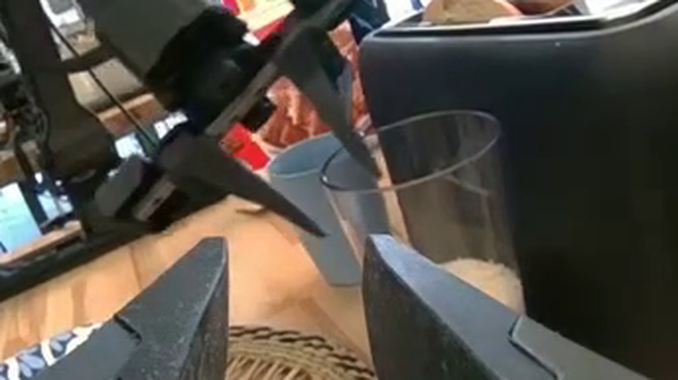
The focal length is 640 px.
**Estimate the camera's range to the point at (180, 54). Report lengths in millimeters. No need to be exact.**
Approx. 306 mm.

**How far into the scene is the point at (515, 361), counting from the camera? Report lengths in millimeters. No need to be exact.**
Approx. 71 mm.

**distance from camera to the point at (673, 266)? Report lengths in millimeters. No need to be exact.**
Approx. 287 mm.

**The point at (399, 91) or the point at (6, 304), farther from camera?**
The point at (6, 304).

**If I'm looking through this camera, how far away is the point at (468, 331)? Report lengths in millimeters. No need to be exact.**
Approx. 78 mm.

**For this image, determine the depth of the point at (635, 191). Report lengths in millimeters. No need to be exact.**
Approx. 277 mm.

